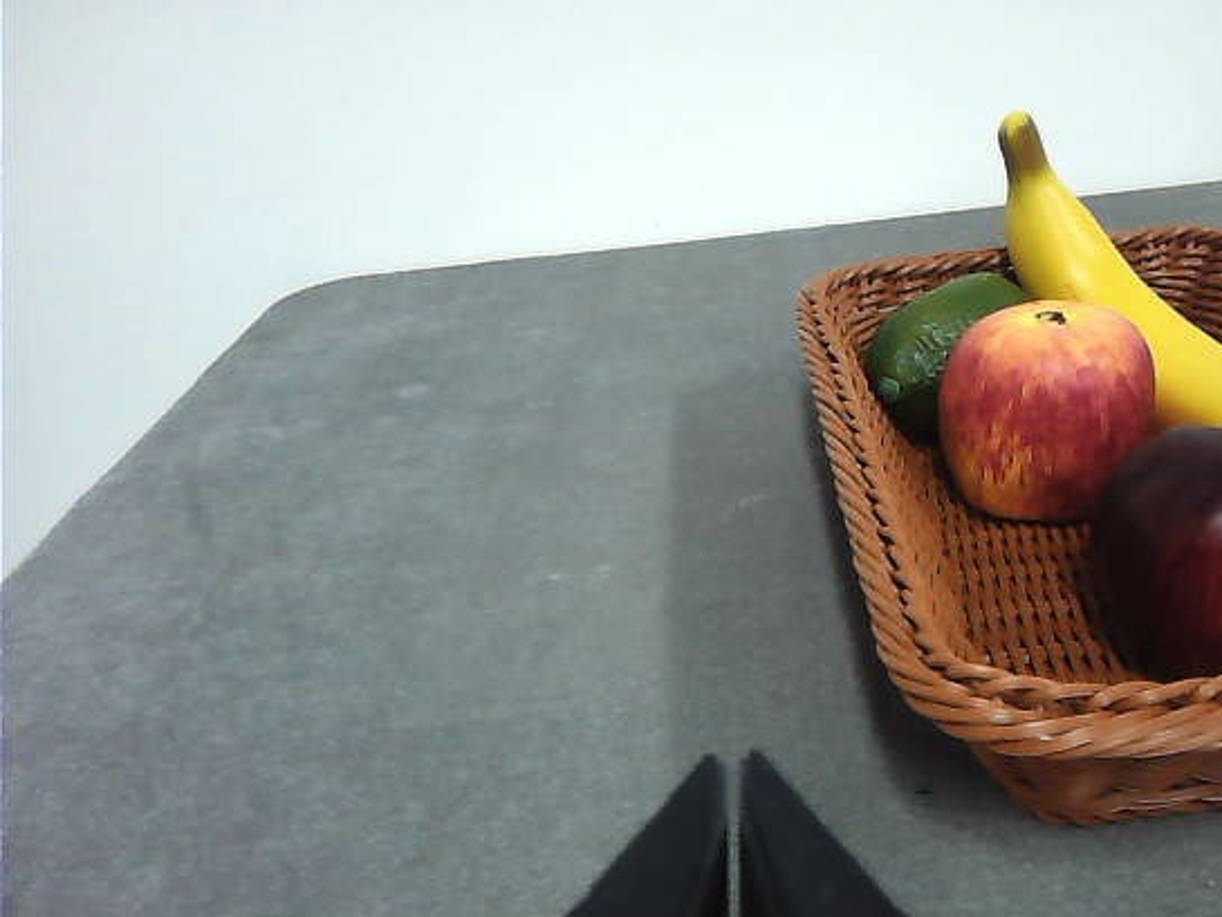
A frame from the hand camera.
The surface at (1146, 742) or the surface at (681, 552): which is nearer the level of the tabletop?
the surface at (681, 552)
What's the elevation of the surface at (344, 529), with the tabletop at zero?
~0.0 centimetres
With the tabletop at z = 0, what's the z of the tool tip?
~11.7 centimetres
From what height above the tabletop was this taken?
~20.9 centimetres
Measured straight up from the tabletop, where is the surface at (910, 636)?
~6.1 centimetres
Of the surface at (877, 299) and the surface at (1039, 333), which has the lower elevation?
the surface at (877, 299)
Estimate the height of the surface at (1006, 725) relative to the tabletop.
~5.8 centimetres
